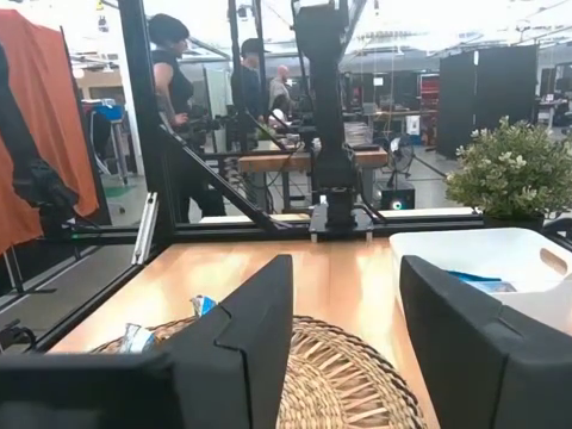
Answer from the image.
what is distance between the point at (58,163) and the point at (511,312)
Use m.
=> about 3.4 m
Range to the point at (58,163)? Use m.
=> about 2.9 m
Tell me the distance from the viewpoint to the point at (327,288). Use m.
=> about 0.6 m
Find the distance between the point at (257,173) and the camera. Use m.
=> about 2.1 m
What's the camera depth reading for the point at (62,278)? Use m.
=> about 2.9 m
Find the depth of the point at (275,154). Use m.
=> about 2.1 m
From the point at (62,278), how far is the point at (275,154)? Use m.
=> about 1.9 m
